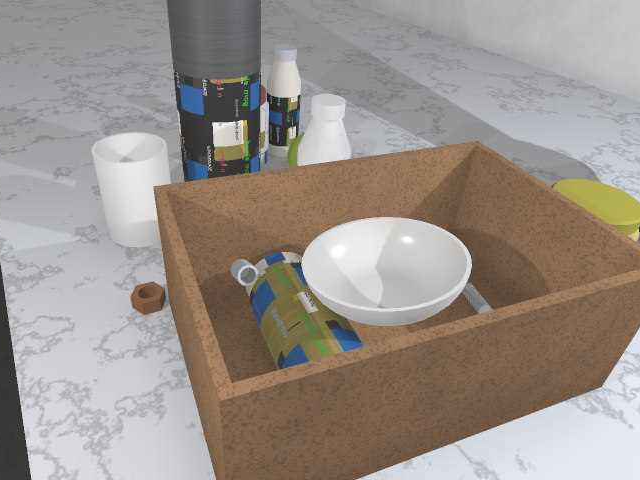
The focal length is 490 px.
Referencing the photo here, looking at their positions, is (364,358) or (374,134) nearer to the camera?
(364,358)

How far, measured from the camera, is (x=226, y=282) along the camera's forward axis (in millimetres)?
434

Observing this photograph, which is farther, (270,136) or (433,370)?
(270,136)

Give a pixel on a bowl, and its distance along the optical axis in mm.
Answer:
(386,270), 400 mm

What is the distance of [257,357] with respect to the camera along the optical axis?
0.39 metres

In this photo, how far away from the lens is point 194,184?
36.9 centimetres

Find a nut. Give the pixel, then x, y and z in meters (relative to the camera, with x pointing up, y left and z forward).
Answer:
(148,293), at (-0.048, 0.154, 0.434)

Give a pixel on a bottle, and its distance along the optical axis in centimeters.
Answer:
(283,100), 63.7 centimeters

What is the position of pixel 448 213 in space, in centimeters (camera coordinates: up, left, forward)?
(2.7, -12.9, 50.2)

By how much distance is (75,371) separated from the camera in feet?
1.20

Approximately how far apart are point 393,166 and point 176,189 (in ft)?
0.62

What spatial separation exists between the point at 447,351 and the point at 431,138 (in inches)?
21.80

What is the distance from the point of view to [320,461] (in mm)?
285

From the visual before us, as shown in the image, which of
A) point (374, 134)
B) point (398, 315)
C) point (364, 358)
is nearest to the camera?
point (364, 358)

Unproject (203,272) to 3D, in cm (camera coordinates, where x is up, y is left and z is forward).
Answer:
(-2.8, 10.0, 41.8)

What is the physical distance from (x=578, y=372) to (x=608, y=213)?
13.1 cm

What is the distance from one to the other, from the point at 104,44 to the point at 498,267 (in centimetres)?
99.8

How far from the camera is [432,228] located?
392 mm

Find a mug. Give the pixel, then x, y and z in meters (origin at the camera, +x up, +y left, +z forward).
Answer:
[131,185], at (0.051, 0.177, 0.453)

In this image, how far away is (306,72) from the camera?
39.35 inches

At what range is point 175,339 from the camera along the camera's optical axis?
39.9cm
